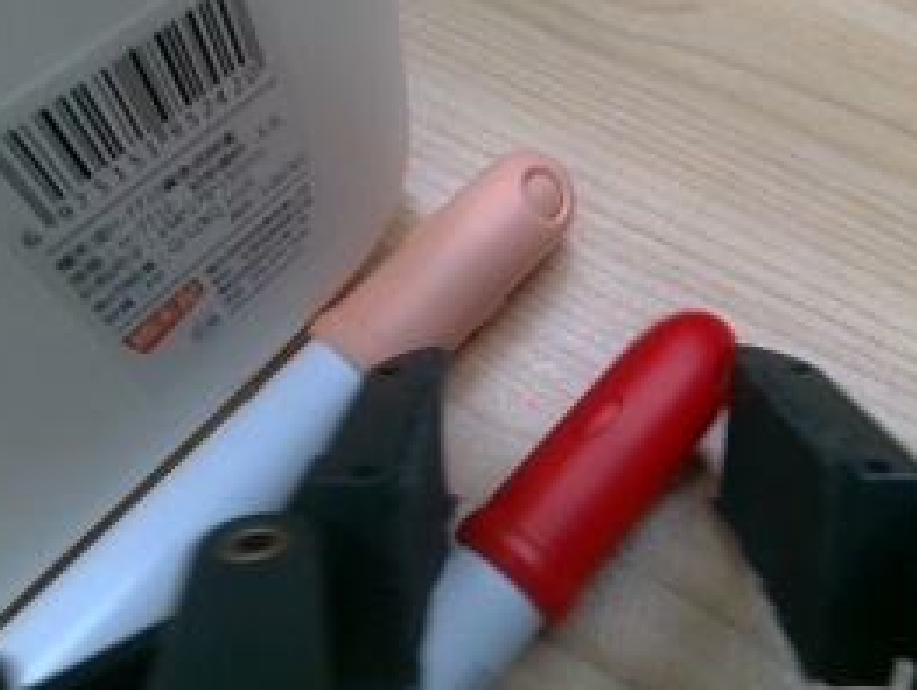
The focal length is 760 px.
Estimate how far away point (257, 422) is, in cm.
9.7
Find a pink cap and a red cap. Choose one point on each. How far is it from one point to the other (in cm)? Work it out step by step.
Pink cap: pixel (460, 264), depth ≈ 10.8 cm
Red cap: pixel (607, 436), depth ≈ 8.7 cm
Gap across the image ≈ 2.9 cm
Depth gap = 10.8 − 8.7 = 2.1 cm
Distance = √(gap across the image² + depth gap²) = √(2.9² + 2.1²) = 3.6 cm
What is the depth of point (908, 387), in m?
0.12
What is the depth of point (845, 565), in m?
0.07
